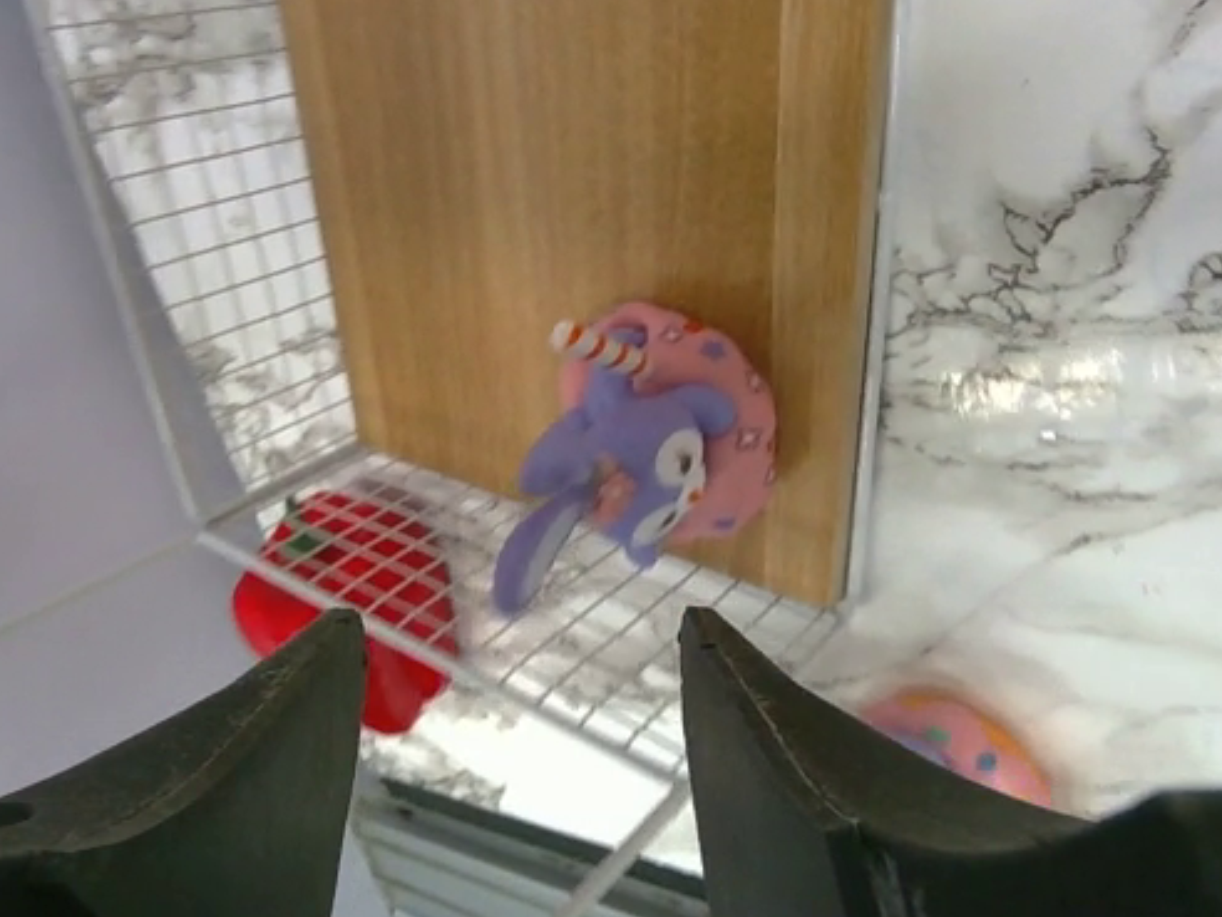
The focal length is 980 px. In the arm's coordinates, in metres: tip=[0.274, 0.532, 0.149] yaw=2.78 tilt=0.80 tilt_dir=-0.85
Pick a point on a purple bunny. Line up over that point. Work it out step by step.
Purple bunny: pixel (629, 438)
Where the gripper would land: (896, 381)
Offset right in the image ~ -0.032 m
Offset up in the image ~ -0.003 m
Image right, in the arm's axes = (cos(yaw), sin(yaw)) = (cos(2.78), sin(2.78)) = (-0.935, 0.354)
Image up, in the arm's axes = (-sin(yaw), cos(yaw)) = (-0.354, -0.935)
Move = offset right * image right + offset up * image up = -0.032 * (-0.935, 0.354) + (-0.003) * (-0.354, -0.935) = (0.031, -0.009) m
New position = tip + move = (0.274, 0.532) + (0.031, -0.009) = (0.305, 0.523) m
Length of the move = sqrt(0.031**2 + (-0.009)**2) = 0.032 m
Lined up already (within 0.02 m)? 0.032 >= 0.02, so no
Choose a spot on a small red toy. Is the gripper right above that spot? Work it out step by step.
Small red toy: pixel (363, 545)
Where the gripper would land: (896, 381)
Offset right in the image ~ -0.176 m
Offset up in the image ~ -0.104 m
Image right, in the arm's axes = (cos(yaw), sin(yaw)) = (cos(2.78), sin(2.78)) = (-0.935, 0.354)
Image up, in the arm's axes = (-sin(yaw), cos(yaw)) = (-0.354, -0.935)
Move = offset right * image right + offset up * image up = -0.176 * (-0.935, 0.354) + (-0.104) * (-0.354, -0.935) = (0.201, 0.035) m
New position = tip + move = (0.274, 0.532) + (0.201, 0.035) = (0.475, 0.567) m
Length of the move = sqrt(0.201**2 + 0.035**2) = 0.204 m
Lined up (within 0.02 m)? 0.204 >= 0.02, so no
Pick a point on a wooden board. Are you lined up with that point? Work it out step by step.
Wooden board: pixel (572, 110)
Where the gripper would land: (896, 381)
Offset right in the image ~ -0.087 m
Offset up in the image ~ 0.055 m
Image right, in the arm's axes = (cos(yaw), sin(yaw)) = (cos(2.78), sin(2.78)) = (-0.935, 0.354)
Image up, in the arm's axes = (-sin(yaw), cos(yaw)) = (-0.354, -0.935)
Move = offset right * image right + offset up * image up = -0.087 * (-0.935, 0.354) + 0.055 * (-0.354, -0.935) = (0.062, -0.082) m
New position = tip + move = (0.274, 0.532) + (0.062, -0.082) = (0.336, 0.450) m
Length of the move = sqrt(0.062**2 + (-0.082)**2) = 0.103 m
Lined up (within 0.02 m)? 0.103 >= 0.02, so no
